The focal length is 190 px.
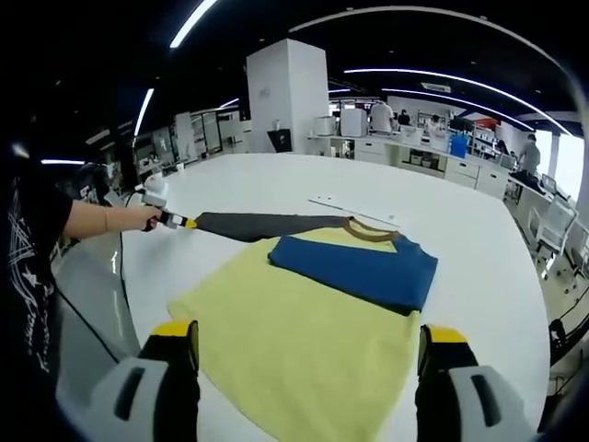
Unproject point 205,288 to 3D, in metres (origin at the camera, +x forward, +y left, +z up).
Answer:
(0.314, 0.183, -0.098)

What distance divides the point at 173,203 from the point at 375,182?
888mm

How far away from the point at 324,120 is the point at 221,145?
15.784ft

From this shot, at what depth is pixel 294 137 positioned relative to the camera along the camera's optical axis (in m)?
2.650

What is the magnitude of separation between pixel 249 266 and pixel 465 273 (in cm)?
43.3

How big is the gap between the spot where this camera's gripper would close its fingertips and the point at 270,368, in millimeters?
140

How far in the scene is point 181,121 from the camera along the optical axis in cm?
442.4

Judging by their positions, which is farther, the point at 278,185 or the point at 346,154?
the point at 346,154

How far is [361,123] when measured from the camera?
83.24 inches

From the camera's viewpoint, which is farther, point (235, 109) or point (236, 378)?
point (235, 109)

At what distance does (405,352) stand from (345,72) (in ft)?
20.103

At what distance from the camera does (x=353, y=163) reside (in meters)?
0.996

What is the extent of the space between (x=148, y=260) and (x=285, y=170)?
0.745 metres

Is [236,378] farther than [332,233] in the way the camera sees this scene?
No

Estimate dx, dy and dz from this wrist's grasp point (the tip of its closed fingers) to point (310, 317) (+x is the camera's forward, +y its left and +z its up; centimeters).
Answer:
(13.3, 0.3, -6.2)

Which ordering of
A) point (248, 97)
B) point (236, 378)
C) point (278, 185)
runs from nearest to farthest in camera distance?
point (236, 378) → point (278, 185) → point (248, 97)

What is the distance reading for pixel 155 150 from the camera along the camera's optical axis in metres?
4.275

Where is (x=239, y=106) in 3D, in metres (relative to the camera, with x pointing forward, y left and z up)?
(2.923, 1.241, 2.448)

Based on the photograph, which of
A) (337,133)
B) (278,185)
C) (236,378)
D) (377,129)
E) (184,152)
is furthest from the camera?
(184,152)

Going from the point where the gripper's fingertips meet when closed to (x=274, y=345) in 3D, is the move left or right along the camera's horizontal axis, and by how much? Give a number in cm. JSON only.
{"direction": "left", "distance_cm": 5.2}

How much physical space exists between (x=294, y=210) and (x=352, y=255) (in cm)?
25.0

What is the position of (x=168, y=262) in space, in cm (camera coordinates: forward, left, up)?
(38.0, 32.9, -6.6)

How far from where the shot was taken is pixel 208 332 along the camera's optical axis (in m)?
0.237

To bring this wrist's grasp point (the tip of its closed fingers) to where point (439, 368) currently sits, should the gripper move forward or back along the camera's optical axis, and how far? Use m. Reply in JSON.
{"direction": "back", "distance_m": 0.075}

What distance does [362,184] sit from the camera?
70.5 cm

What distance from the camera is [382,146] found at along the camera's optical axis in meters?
2.053

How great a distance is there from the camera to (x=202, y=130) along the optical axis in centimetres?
503.7
